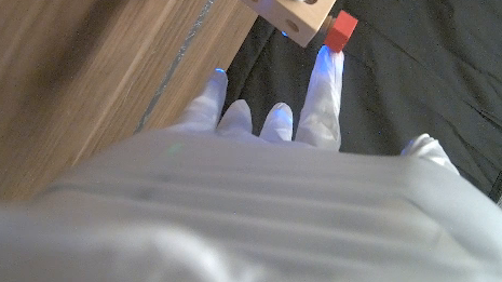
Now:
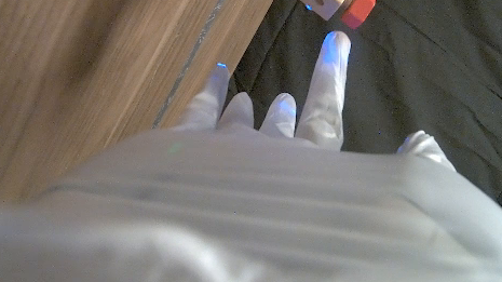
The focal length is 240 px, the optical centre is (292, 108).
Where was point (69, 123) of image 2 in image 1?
[27, 146]
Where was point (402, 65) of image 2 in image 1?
[384, 81]
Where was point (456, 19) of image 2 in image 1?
[433, 37]
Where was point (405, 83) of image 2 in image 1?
[387, 99]
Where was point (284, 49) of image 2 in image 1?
[268, 65]
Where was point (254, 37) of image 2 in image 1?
[237, 53]
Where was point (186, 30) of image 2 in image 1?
[163, 46]
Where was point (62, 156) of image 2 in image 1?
[17, 182]
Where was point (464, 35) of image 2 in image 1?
[441, 52]
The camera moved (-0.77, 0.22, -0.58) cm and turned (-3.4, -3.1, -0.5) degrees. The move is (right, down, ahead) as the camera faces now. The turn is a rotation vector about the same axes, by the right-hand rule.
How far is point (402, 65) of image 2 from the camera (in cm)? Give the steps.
Match in image 1: (384, 81)
Lens distortion: small
Without the rotation = (384, 81) rotated by (3.4, 3.1, 0.5) degrees = (400, 67)
Shift in x = 400 − 402 = -2 px, too small to triangulate
Estimated depth ≈ 63.4 cm
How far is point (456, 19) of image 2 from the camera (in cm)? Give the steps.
Match in image 1: (433, 37)
Lens distortion: small, but non-square pixels can throw off triangulation
Estimated depth ≈ 62.9 cm
